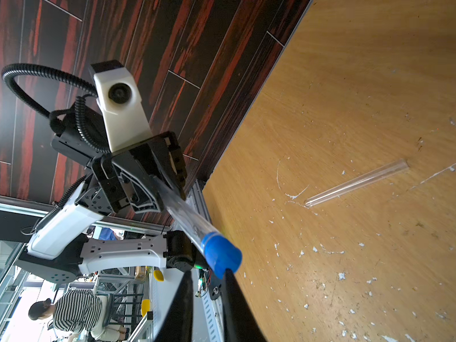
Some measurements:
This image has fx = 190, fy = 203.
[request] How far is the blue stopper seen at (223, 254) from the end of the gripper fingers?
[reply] About 21 mm straight-line.
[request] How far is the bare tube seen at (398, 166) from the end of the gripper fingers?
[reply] About 320 mm straight-line.
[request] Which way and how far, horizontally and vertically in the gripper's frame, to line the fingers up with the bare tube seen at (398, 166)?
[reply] Go 266 mm to the right and 25 mm down.
